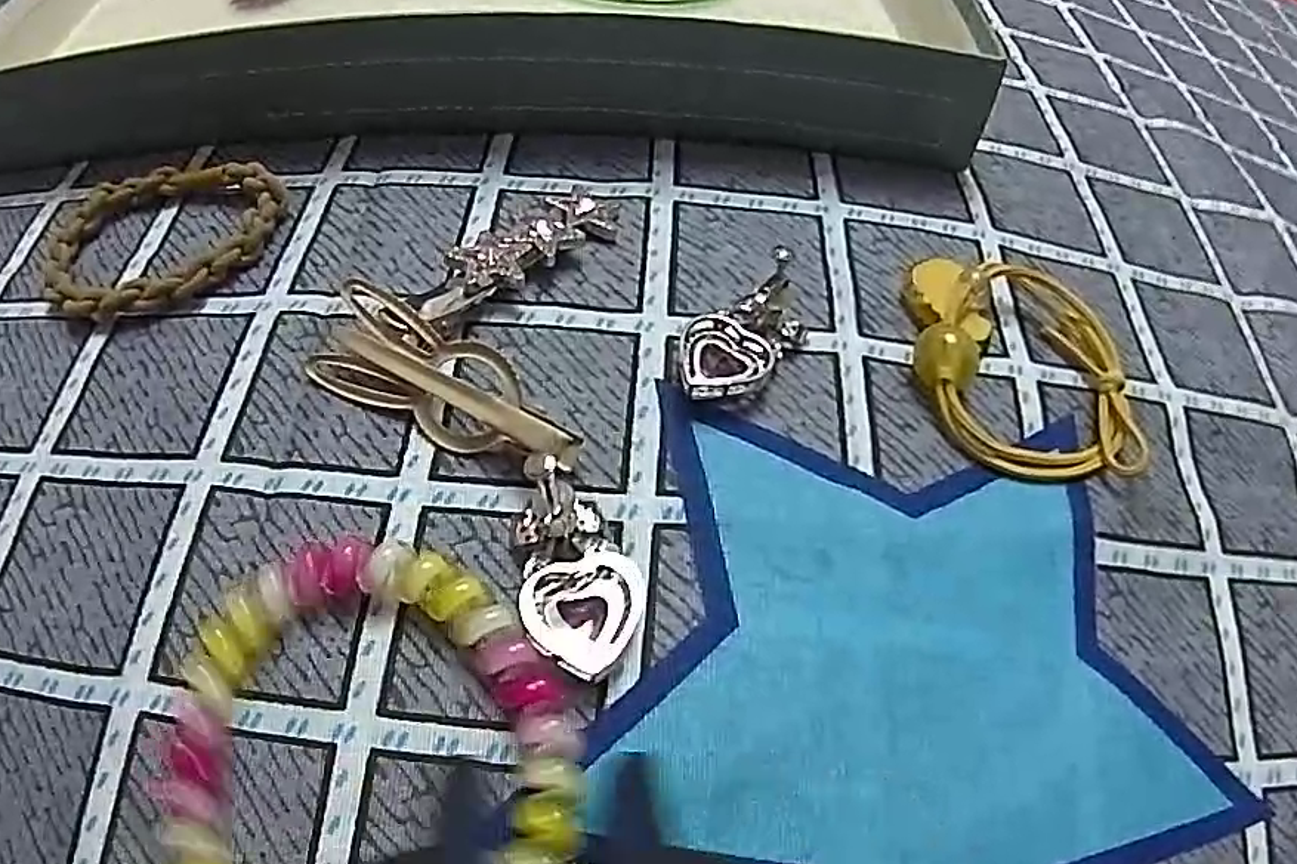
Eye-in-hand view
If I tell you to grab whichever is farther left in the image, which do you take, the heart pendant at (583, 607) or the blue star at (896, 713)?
the heart pendant
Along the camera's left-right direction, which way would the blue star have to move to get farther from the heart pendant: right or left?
right
